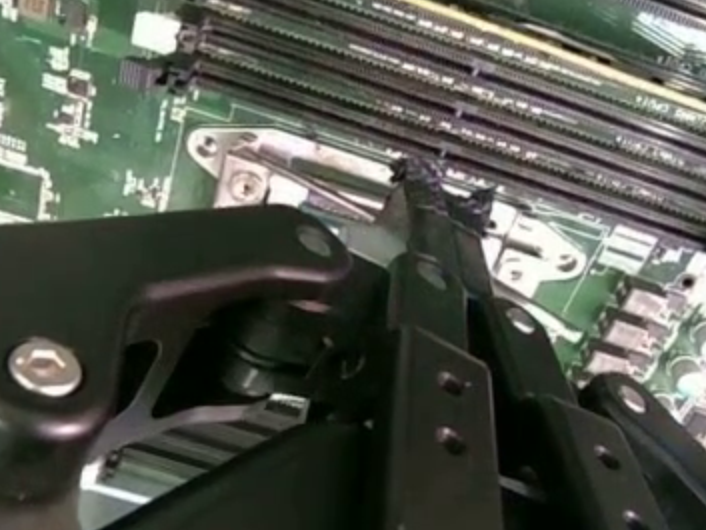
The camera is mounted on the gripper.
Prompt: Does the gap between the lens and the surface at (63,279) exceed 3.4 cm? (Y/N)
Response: Y

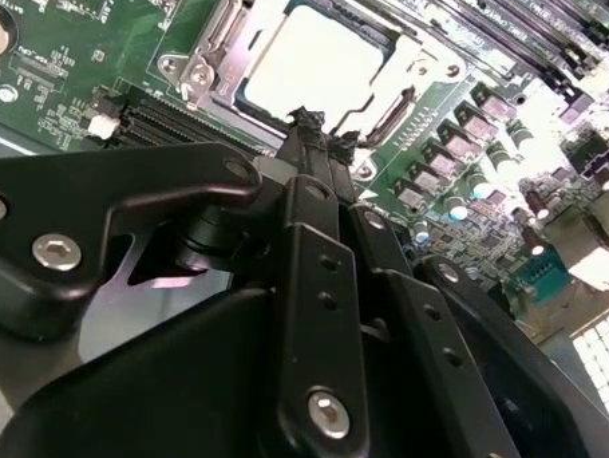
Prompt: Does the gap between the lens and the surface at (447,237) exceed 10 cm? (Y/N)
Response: Y

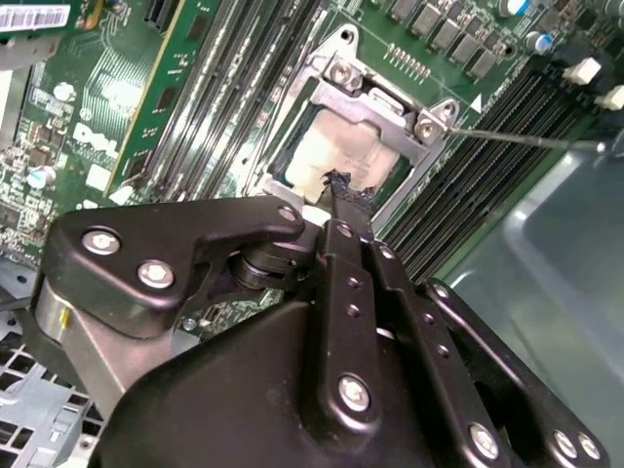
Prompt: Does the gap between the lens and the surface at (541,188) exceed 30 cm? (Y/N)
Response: N

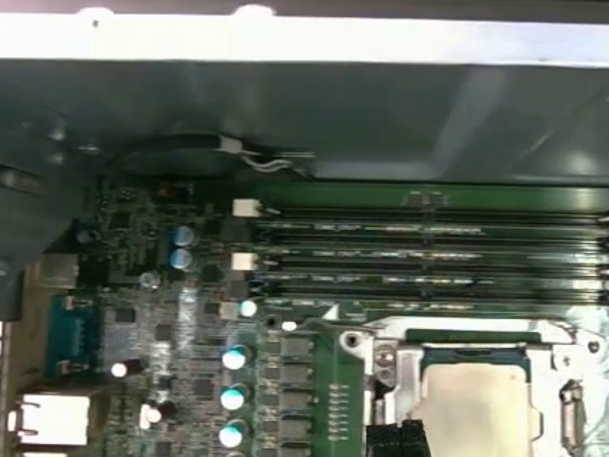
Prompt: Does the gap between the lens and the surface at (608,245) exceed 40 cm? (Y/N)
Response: N

